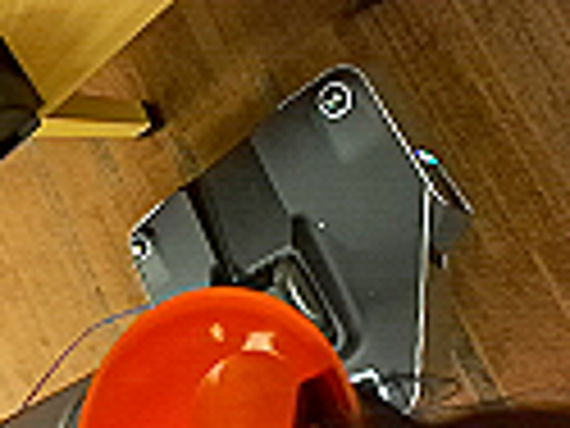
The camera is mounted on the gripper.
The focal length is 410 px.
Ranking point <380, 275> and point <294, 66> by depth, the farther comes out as point <294, 66>.
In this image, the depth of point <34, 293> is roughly 64.6 inches.
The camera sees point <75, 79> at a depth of 15.7 inches.
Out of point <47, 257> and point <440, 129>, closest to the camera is point <440, 129>.
